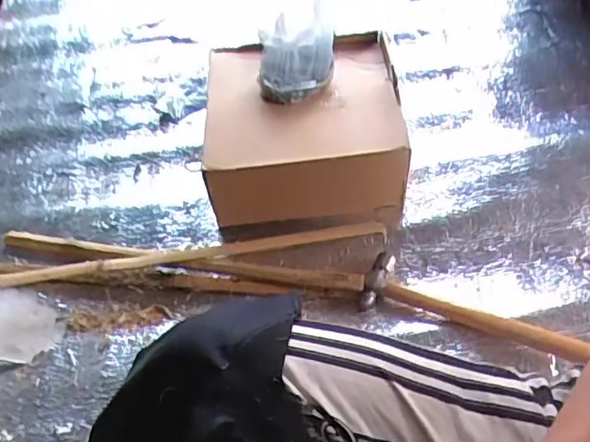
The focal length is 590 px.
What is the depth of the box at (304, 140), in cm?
82.3
